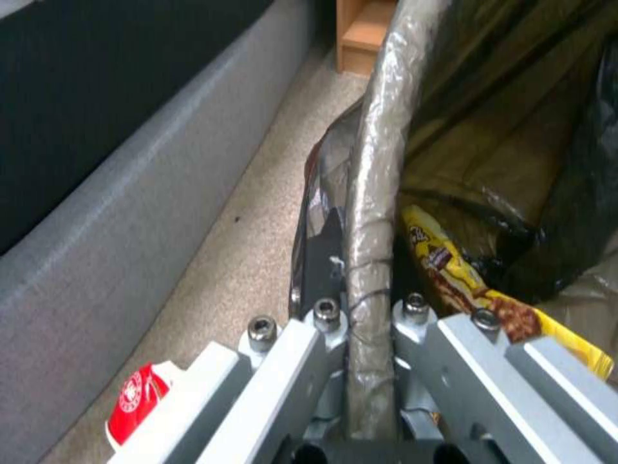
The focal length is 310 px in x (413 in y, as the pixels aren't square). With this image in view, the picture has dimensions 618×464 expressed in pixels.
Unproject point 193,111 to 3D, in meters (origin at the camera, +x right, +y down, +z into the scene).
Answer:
(-0.165, -0.131, 0.447)

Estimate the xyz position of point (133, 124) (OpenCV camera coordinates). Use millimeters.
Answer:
(-220, -103, 390)

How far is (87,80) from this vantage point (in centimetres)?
32.6

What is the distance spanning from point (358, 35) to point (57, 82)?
2.151 feet

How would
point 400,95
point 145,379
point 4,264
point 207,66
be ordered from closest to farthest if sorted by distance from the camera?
1. point 400,95
2. point 4,264
3. point 145,379
4. point 207,66

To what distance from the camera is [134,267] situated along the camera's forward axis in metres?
0.42

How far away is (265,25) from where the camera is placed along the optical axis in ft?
1.91

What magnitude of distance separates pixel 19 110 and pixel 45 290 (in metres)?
0.13

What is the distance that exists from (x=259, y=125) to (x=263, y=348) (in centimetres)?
60.3

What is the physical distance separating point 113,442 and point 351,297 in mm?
427

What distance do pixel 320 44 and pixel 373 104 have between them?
885 millimetres

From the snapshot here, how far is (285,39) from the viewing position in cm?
67.5

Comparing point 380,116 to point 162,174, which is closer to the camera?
point 380,116

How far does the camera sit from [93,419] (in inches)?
16.24

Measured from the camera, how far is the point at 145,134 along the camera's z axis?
0.40 m

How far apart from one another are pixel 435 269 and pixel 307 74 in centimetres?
66.0

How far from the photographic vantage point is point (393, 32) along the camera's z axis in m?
0.09

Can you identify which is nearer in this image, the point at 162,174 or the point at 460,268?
the point at 460,268

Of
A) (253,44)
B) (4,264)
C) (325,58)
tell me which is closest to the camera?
(4,264)

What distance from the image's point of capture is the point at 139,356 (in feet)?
1.50

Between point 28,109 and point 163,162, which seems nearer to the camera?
point 28,109

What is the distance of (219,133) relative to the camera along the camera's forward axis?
1.701 feet

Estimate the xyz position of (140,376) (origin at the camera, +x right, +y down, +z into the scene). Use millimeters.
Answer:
(-211, 134, 390)
